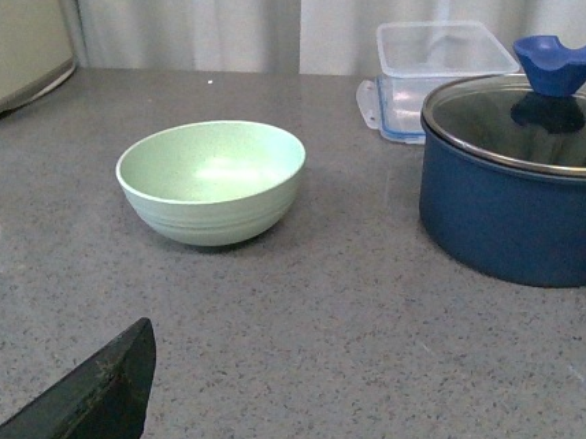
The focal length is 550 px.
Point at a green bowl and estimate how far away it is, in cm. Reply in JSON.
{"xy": [211, 183], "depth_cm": 44.5}
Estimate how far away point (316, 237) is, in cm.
40.2
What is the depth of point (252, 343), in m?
0.31
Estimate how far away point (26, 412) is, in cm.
7.3
